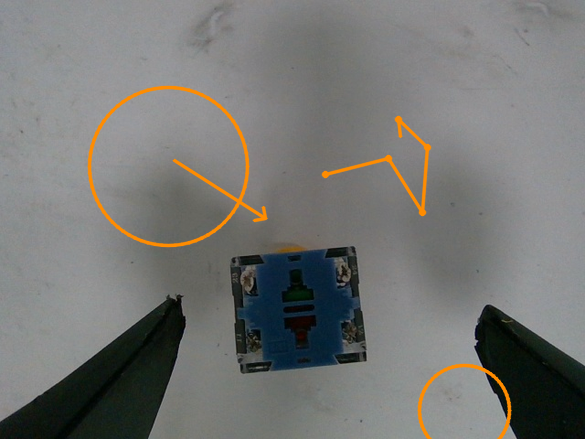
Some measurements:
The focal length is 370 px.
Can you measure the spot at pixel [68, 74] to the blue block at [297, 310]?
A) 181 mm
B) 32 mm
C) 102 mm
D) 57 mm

A) 181 mm

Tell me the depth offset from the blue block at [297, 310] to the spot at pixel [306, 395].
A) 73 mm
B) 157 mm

A) 73 mm

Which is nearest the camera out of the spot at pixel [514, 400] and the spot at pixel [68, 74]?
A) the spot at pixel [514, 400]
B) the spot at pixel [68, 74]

A) the spot at pixel [514, 400]

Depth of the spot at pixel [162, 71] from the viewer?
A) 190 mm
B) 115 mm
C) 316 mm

A) 190 mm

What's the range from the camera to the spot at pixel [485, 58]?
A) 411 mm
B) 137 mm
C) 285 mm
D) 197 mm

D) 197 mm

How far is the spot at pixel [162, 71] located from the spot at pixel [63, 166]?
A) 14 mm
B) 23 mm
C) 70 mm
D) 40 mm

C) 70 mm

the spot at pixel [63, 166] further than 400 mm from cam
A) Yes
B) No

B) No

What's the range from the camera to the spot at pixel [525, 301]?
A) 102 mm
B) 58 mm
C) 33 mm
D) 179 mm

D) 179 mm

